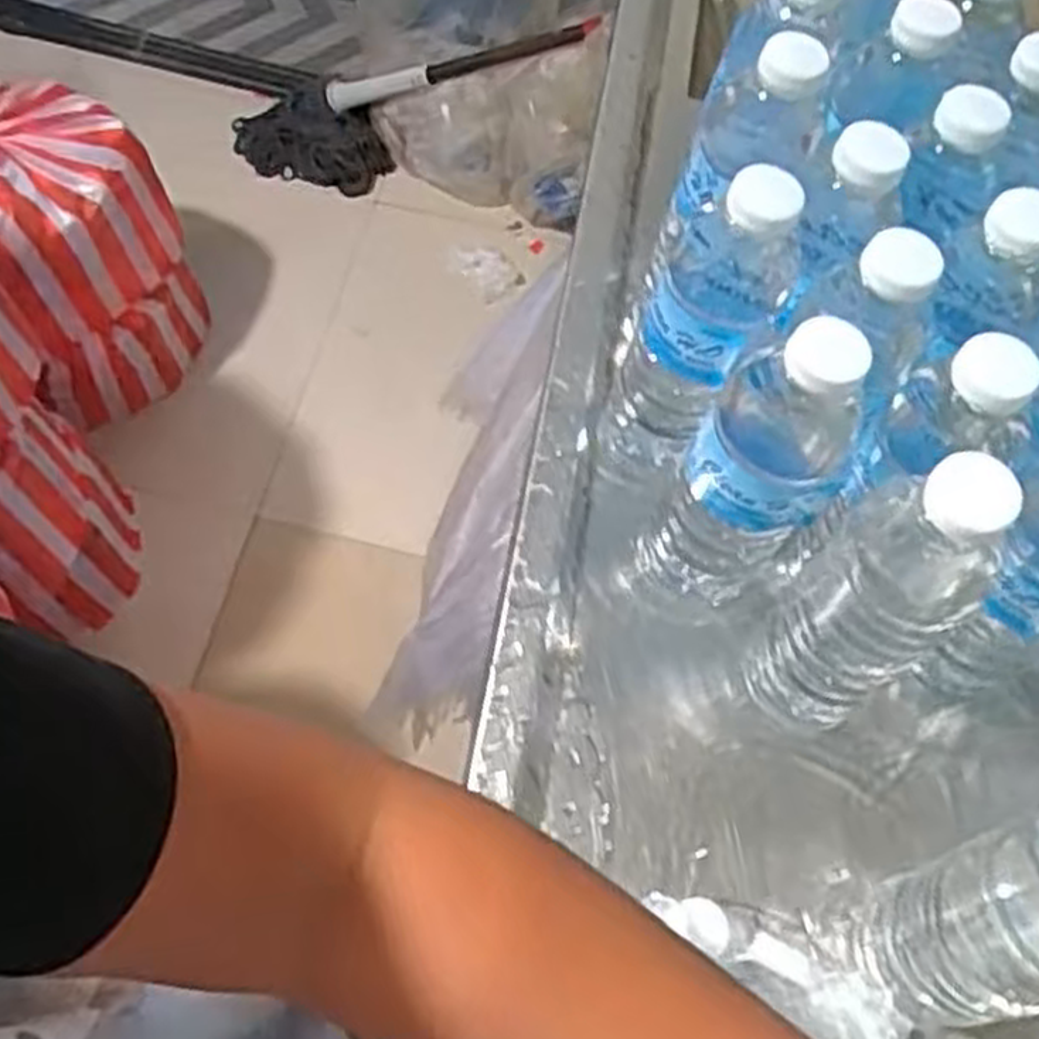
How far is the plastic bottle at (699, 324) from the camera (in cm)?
54.1
